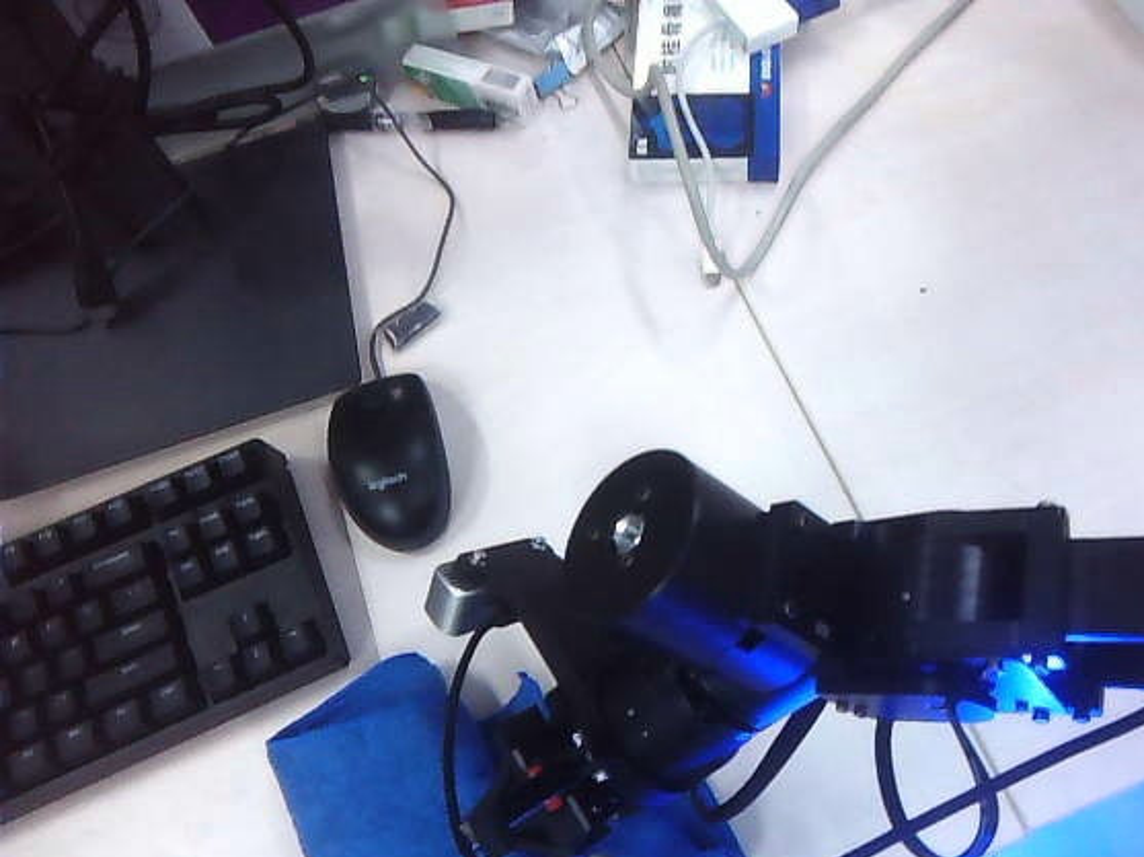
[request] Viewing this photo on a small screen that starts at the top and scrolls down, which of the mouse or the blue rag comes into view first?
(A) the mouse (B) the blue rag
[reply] (A)
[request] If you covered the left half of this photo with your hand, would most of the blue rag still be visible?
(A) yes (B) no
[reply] (B)
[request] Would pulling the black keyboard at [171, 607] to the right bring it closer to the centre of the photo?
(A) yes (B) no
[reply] (A)
